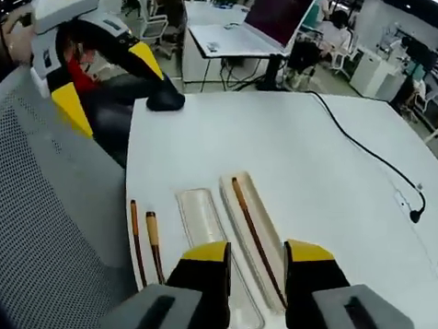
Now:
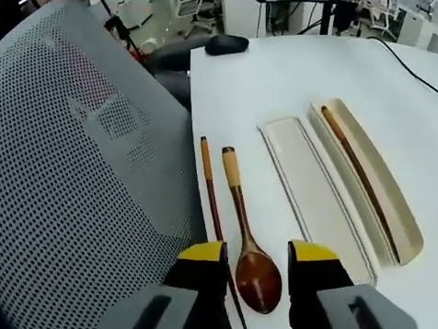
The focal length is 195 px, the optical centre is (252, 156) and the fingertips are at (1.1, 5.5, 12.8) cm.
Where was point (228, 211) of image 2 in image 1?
[150, 266]
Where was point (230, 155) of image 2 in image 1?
[152, 219]
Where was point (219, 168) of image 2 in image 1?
[144, 228]
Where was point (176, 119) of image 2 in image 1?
[112, 179]
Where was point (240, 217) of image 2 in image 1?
[158, 271]
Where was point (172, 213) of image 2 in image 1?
[113, 251]
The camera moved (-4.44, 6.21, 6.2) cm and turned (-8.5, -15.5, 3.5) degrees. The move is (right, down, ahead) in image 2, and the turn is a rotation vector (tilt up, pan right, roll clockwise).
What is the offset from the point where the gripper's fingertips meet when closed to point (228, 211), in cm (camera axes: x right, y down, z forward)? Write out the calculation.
In image 1: (150, 266)
Lens distortion: too large to triangulate
Estimated depth ≈ 19.9 cm
Right of the camera ≈ -2.5 cm
Down from the camera ≈ 5.9 cm
Offset = (right, down, depth) − fingertips = (-2.5, 5.9, 19.9) − (1.1, 5.5, 12.8) = (-3.6, 0.4, 7.1) cm
Between the fingers? no
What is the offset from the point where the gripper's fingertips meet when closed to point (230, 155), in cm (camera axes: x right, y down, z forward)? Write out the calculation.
In image 1: (152, 219)
Lens distortion: too large to triangulate
Estimated depth ≈ 23.1 cm
Right of the camera = (x − centre x) × depth / focal length = (230 − 252) × 23.1 / 195 = -2.6 cm
Down from the camera = (y − centre y) × depth / focal length = (155 − 156) × 23.1 / 195 = -0.1 cm
Offset = (right, down, depth) − fingertips = (-2.6, -0.1, 23.1) − (1.1, 5.5, 12.8) = (-3.7, -5.6, 10.3) cm
Between the fingers? no
